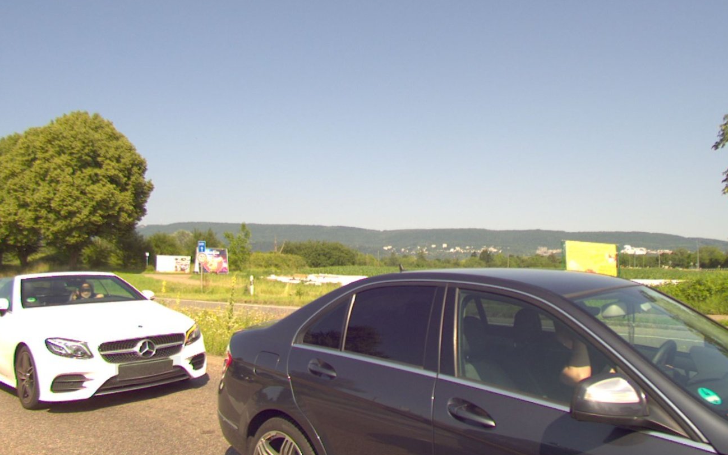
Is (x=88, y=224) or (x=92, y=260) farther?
(x=92, y=260)

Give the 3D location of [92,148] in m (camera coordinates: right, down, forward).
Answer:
(-25.98, -7.25, 54.96)

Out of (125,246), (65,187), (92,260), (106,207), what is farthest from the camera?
(92,260)

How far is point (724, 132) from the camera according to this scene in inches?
968

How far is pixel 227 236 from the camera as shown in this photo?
69309 mm

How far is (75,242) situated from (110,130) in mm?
12771

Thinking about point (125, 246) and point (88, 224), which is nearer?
point (88, 224)

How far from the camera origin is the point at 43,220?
50427 mm

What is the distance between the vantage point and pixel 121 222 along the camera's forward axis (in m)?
55.2

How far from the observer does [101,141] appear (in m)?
56.2

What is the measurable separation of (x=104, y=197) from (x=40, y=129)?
11.9 m

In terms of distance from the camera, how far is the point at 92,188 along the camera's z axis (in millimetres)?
53152

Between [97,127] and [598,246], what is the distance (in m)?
51.1

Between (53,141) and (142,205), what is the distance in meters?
9.72

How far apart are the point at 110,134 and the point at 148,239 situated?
1724 centimetres

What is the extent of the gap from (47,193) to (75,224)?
3729 millimetres

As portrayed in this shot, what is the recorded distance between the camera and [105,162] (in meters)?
54.5

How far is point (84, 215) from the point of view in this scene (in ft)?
168

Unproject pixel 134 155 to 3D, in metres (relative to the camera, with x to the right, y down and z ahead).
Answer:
(-23.13, -6.98, 57.61)

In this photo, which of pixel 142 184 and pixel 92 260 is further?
pixel 92 260

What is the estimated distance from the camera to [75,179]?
175 ft

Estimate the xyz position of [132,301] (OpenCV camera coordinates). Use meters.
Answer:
(-2.91, 0.91, 7.11)

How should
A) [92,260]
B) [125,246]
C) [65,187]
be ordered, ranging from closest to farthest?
[65,187]
[125,246]
[92,260]
